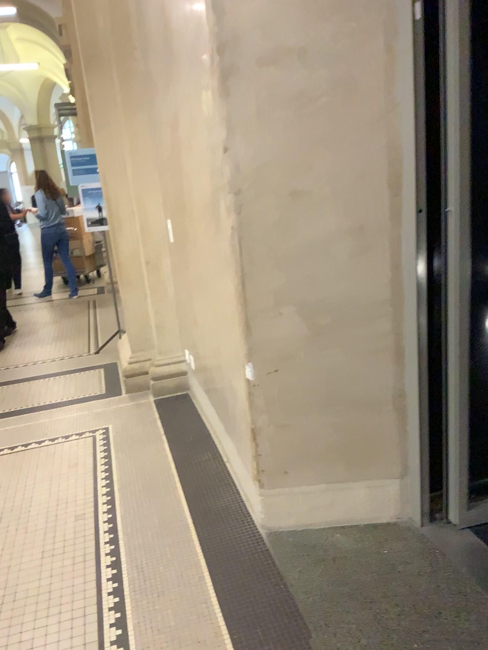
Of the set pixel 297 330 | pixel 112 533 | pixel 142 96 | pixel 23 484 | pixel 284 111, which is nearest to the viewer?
pixel 284 111

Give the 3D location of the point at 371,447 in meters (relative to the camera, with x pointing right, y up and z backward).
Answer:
(0.52, -0.51, -2.22)

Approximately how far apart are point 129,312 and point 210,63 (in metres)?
2.38

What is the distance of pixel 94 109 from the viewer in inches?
141

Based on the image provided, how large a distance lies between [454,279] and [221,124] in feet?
3.26

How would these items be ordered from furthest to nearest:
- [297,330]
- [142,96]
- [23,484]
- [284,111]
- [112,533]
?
[142,96] > [23,484] > [112,533] > [297,330] > [284,111]

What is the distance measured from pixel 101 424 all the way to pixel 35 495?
2.64 ft

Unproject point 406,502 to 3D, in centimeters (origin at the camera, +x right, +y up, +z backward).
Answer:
(68, -76, -228)

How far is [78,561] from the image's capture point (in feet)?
7.30

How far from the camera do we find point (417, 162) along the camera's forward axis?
188cm

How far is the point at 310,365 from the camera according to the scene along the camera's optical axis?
212 cm

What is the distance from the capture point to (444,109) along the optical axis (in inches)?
70.8

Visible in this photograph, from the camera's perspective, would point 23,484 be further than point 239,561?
Yes

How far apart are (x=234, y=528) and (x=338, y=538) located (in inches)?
17.4

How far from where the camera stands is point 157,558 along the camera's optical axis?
2188 mm

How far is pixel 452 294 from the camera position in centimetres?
195

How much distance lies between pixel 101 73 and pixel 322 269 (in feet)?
7.86

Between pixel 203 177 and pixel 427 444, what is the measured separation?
142 centimetres

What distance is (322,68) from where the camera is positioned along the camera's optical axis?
1829mm

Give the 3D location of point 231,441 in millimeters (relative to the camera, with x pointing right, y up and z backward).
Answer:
(-65, -568, -2586)

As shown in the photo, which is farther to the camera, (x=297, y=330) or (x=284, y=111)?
(x=297, y=330)

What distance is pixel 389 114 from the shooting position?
1877mm

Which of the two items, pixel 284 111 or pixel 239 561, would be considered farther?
pixel 239 561
